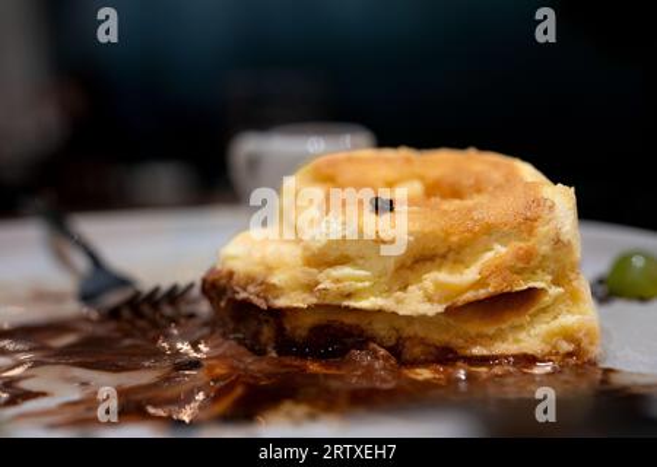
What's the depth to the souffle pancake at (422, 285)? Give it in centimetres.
31.5 cm from the camera.
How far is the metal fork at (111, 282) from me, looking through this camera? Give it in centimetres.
Roughly 39.7 cm.
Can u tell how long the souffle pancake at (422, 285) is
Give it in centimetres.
9.9 cm end to end.
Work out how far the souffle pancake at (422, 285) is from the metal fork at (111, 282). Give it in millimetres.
~126 mm
